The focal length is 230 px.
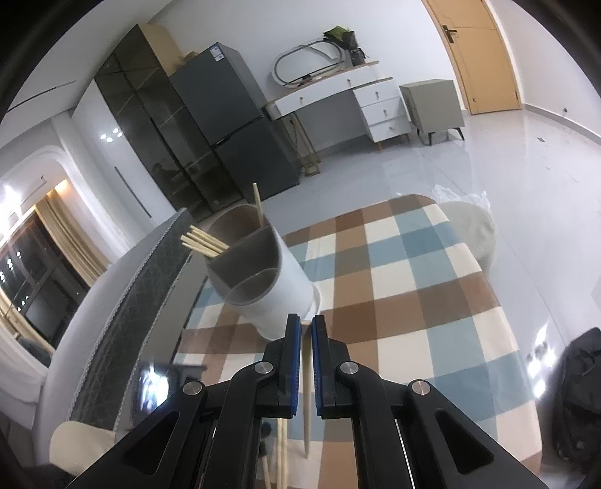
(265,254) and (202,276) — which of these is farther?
(202,276)

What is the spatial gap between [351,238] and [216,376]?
1.154 feet

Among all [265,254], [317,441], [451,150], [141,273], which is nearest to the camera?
[317,441]

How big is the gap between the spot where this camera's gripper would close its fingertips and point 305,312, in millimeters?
188

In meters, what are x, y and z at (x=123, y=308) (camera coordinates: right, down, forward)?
(-0.679, 0.175, 0.651)

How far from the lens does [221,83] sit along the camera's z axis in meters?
1.249

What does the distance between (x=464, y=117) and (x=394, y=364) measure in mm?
2620

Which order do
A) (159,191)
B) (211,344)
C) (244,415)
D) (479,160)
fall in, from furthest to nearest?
(159,191) > (479,160) > (211,344) > (244,415)

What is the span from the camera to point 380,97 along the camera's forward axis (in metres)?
1.354

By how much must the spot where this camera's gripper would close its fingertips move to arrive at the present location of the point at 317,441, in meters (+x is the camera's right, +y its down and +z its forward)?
(0.012, 0.166, 0.075)

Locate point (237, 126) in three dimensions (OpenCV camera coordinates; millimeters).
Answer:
(-524, -1028, 1492)

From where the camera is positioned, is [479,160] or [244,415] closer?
[244,415]

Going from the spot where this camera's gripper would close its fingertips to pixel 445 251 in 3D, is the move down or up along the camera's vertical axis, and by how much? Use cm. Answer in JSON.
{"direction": "up", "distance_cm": 5.1}

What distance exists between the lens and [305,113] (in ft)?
6.198

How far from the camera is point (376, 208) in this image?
0.475m

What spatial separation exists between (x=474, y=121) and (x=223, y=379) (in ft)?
8.454

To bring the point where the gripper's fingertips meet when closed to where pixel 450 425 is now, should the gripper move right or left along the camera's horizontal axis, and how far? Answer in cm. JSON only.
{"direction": "right", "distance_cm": 4.3}

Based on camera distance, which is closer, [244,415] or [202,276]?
[244,415]

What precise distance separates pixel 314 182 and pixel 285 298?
5.256 feet

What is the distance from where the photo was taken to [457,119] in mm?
1175

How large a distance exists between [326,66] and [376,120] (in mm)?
717

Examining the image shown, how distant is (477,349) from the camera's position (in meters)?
0.195

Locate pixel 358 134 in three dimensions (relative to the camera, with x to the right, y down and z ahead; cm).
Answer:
(50.7, -124.2, 199.5)

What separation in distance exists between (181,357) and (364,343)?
0.374m

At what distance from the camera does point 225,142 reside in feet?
5.180

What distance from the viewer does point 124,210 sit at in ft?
6.909

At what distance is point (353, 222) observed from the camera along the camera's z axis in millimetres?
478
